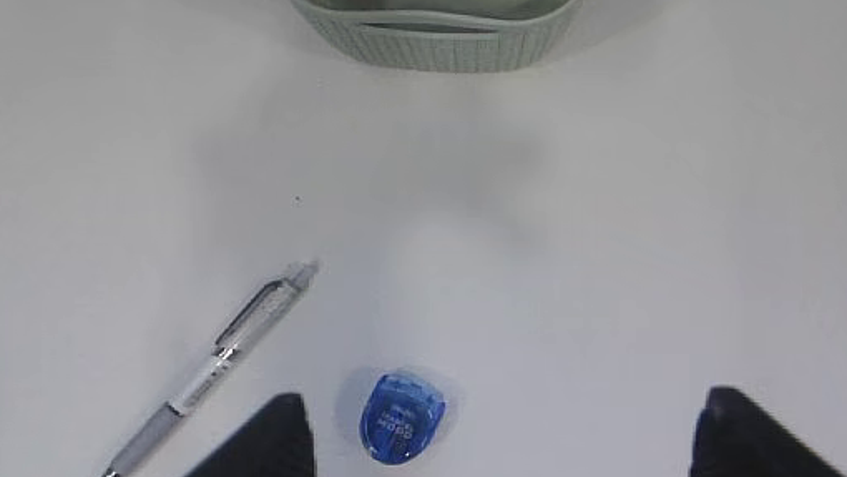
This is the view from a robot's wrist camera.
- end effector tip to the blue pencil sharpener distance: 11.3 inches
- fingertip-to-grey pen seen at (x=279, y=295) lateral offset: 4.2 inches to the left
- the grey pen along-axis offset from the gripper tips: 10.7 inches
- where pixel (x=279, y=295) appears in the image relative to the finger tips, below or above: above
